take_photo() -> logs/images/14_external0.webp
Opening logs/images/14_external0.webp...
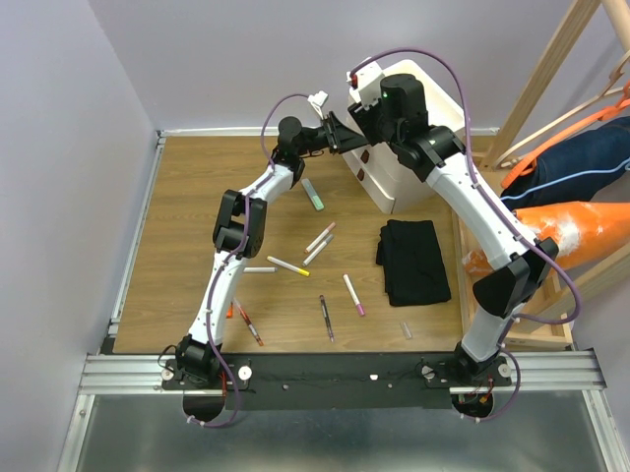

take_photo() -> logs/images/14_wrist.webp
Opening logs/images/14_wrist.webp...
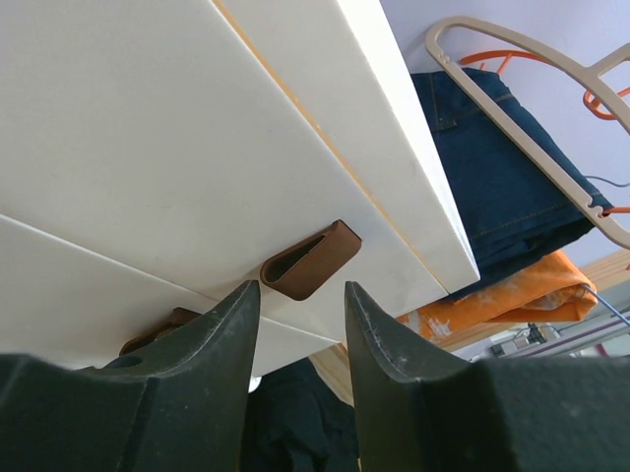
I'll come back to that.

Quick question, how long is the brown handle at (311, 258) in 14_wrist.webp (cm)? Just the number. 3.5
